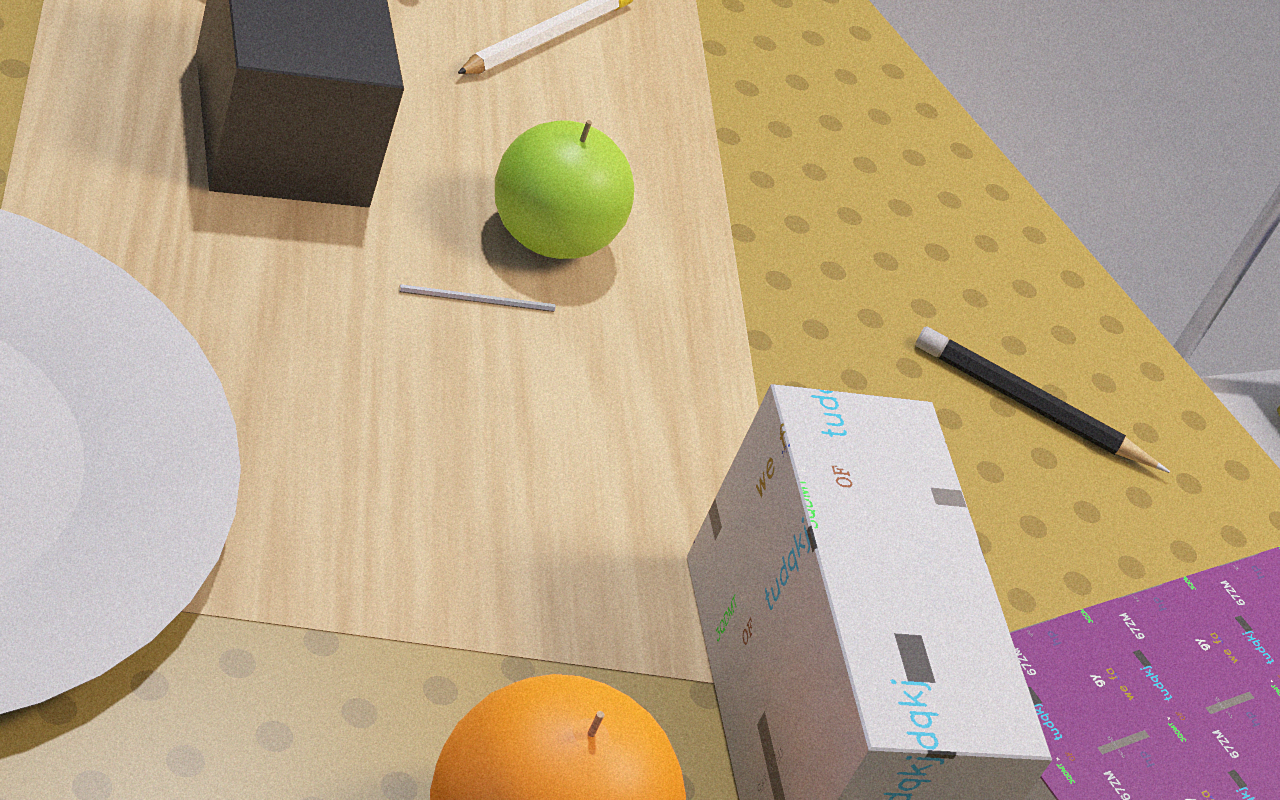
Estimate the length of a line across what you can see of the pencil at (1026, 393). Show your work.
Real size ≈ 12.5 cm
Opposite edges: (919, 335), (1168, 471)
Size in pixels = √((1168 - 919)² + (471 - 335)²) = 284 px
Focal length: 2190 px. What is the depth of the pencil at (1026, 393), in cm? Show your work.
Distance = focal length · real size / size in pixels = 2190 · 12.5 / 284 = 96.4 cm
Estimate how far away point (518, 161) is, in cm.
91.7
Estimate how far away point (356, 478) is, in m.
0.82
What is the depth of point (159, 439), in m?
0.79
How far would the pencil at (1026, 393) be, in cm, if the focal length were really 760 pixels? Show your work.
Distance = focal length · real size / size in pixels = 760 · 12.5 / 284 = 33.5 cm
